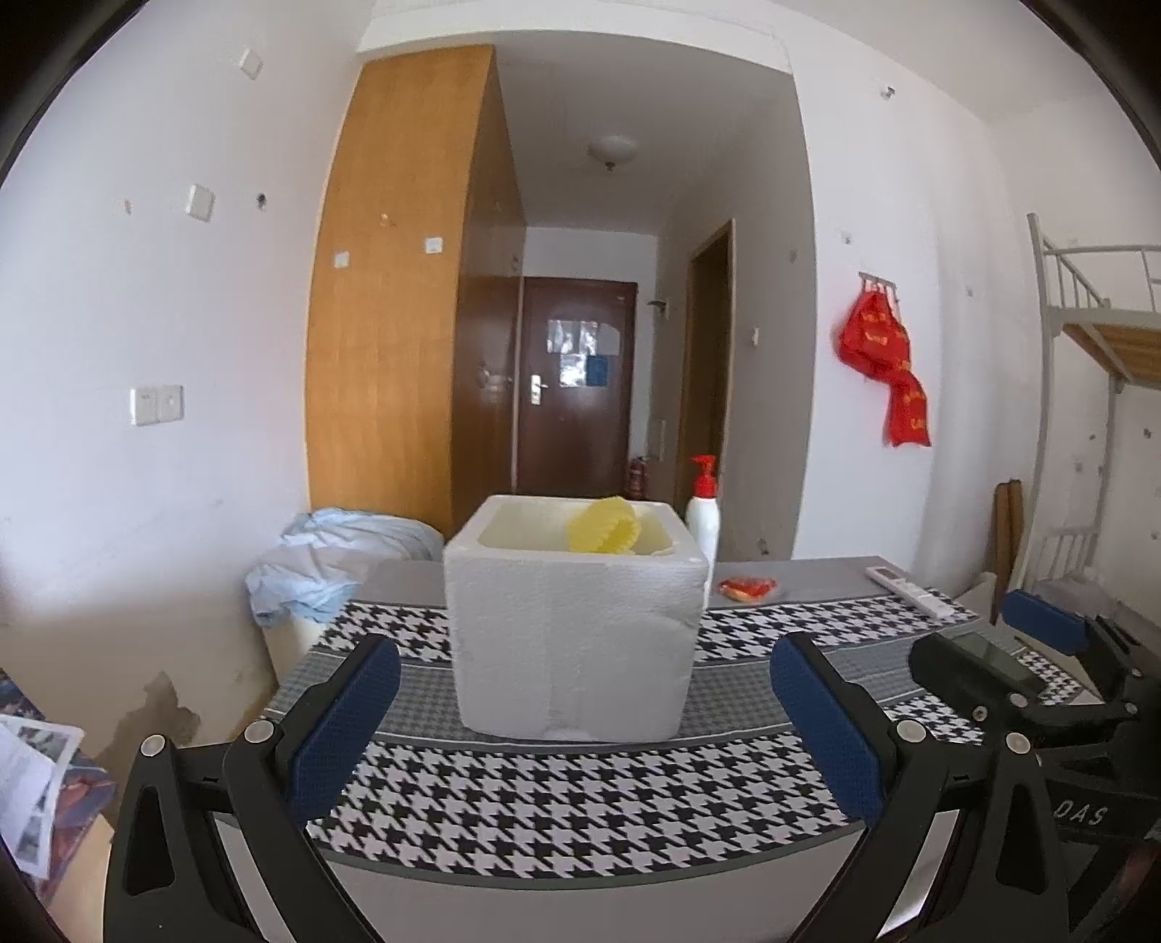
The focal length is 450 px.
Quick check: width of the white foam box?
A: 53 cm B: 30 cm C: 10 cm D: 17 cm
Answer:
D: 17 cm
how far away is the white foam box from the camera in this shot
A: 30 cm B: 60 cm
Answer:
A: 30 cm
